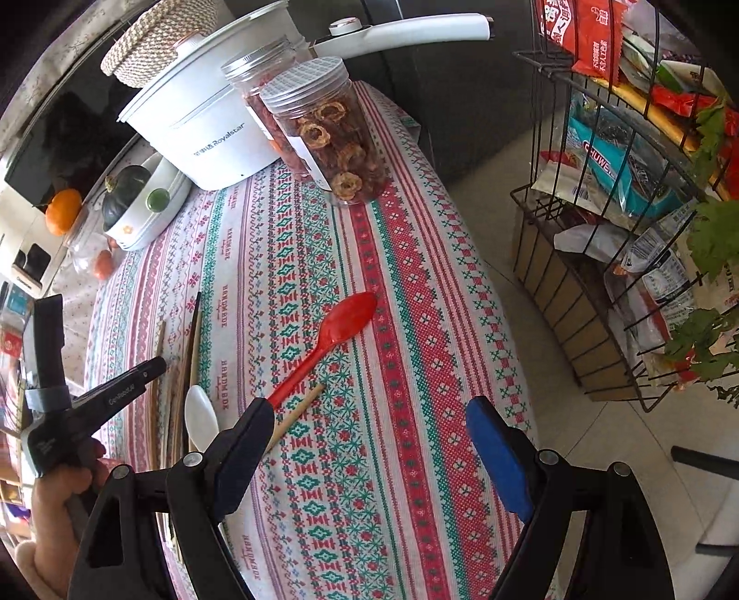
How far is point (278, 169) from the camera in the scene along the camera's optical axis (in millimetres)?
270

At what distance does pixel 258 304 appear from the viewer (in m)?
0.215

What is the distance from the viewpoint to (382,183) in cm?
21.2

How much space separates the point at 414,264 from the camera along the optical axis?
18.5 cm

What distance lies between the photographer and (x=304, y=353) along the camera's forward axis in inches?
7.40

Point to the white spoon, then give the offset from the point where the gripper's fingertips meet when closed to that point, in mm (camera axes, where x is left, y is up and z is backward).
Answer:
(200, 416), offset (134, -35, -55)

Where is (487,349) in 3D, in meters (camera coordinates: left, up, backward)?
(-0.067, -0.014, -0.154)

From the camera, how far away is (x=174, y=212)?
0.301m

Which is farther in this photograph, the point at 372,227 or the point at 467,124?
the point at 467,124

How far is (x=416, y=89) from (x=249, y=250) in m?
0.362

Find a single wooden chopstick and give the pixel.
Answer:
[299,411]

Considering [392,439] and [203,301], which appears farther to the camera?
[203,301]

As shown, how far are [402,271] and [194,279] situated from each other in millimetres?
214

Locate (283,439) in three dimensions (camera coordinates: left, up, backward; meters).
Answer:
(0.058, -0.076, -0.172)

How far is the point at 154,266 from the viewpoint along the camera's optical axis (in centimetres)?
29.0

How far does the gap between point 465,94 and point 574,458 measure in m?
0.660

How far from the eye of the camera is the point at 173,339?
23.5cm

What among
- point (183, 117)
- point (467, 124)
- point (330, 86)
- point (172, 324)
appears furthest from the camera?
point (467, 124)

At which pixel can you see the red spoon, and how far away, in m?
(332,340), 0.180 m

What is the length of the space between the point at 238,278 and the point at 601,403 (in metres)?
0.555
